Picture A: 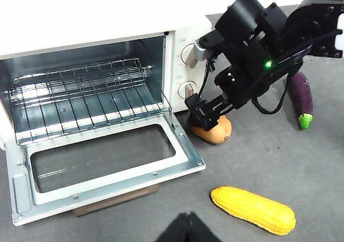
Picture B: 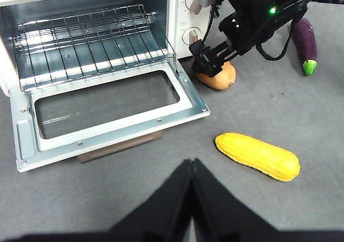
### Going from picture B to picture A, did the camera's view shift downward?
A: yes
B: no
B

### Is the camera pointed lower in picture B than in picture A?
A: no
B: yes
B

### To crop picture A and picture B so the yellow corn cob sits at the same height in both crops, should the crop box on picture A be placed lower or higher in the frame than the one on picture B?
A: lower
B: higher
A

